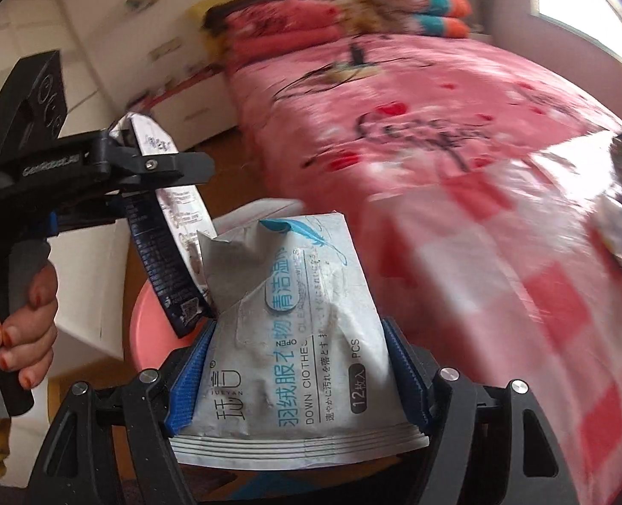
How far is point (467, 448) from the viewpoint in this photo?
40mm

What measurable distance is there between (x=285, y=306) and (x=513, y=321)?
5.61 inches

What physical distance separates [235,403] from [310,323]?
0.041 metres

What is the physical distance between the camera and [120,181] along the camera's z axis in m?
0.095

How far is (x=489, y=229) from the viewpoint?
16.7 centimetres

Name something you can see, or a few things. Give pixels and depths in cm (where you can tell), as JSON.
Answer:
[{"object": "wet-wipe packet", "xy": [292, 340], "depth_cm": 9.2}, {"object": "carton", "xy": [173, 212]}]

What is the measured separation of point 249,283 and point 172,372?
0.052 metres

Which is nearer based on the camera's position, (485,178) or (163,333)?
(485,178)

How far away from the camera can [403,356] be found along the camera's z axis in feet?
0.279

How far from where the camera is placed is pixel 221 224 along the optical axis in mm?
369

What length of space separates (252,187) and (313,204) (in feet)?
2.642

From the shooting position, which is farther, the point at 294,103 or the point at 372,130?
the point at 294,103

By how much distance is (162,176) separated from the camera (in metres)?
0.111

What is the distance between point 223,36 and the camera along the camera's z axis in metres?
1.157

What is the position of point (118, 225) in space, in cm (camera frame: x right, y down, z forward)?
(-105.8, -15.2, 115.8)

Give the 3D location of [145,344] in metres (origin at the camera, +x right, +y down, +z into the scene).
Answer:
(-0.185, 0.103, 0.240)

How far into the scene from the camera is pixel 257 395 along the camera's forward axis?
3.11 inches

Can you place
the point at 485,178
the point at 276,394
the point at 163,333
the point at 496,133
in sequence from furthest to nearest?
the point at 496,133 → the point at 163,333 → the point at 485,178 → the point at 276,394
